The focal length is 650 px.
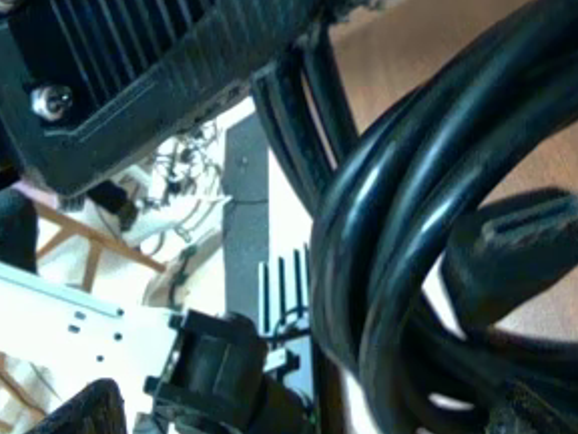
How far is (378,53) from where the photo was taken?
0.843 meters

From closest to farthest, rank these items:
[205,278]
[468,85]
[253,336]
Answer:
[468,85], [253,336], [205,278]

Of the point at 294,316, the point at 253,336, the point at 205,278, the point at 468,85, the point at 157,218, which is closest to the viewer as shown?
the point at 468,85

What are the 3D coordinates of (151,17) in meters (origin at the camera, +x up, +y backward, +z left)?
(0.031, -0.099, 0.021)

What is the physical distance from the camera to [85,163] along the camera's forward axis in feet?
0.401

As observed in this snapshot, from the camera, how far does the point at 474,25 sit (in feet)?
2.475

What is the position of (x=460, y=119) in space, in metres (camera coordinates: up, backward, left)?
(0.013, -0.087, -0.023)

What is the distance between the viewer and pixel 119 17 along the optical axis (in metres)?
0.104

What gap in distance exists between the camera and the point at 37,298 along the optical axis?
0.455 m

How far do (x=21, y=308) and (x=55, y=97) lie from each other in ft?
1.207

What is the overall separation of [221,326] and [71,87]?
0.371m

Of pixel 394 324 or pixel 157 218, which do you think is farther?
pixel 157 218

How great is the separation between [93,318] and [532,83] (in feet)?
1.376

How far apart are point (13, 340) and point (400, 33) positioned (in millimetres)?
610

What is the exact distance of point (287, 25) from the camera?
0.297 feet

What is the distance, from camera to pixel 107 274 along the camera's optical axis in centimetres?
228.6

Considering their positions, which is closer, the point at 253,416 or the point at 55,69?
the point at 55,69

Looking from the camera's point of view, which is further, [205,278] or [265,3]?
[205,278]

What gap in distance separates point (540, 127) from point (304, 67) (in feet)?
0.122

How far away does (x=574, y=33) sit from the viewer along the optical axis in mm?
83

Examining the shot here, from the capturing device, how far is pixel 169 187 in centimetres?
260.8

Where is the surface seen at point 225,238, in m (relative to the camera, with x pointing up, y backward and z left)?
(-0.068, -2.192, 0.209)
